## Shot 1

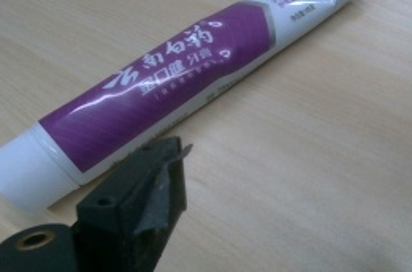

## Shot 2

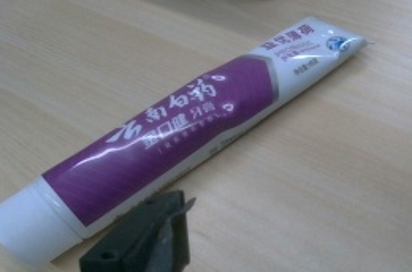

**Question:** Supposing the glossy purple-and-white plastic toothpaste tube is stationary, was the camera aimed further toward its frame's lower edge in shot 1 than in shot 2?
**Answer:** yes

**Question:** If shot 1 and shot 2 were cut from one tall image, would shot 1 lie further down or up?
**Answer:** down

